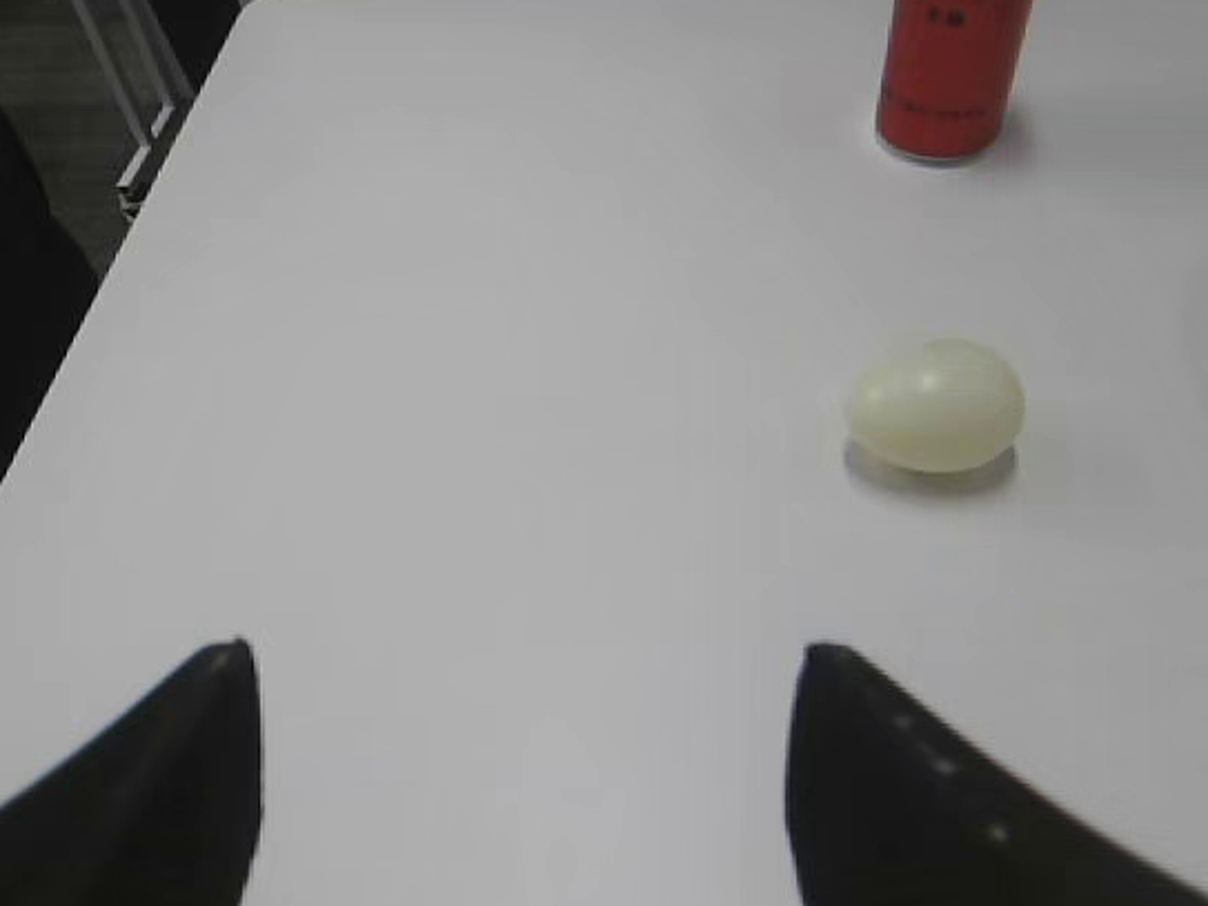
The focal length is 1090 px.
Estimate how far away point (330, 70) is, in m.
0.573
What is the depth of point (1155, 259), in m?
0.430
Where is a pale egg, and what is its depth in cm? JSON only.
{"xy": [933, 408], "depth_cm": 34.8}
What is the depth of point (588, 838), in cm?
31.6
